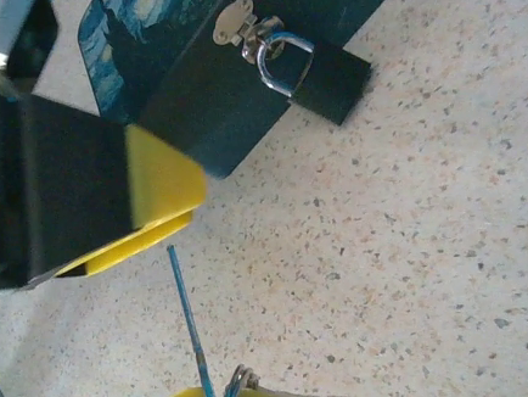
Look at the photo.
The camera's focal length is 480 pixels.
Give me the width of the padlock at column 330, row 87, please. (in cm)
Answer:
Around 2.9cm across.
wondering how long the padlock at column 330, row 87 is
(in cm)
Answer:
I'd say 5.2cm.
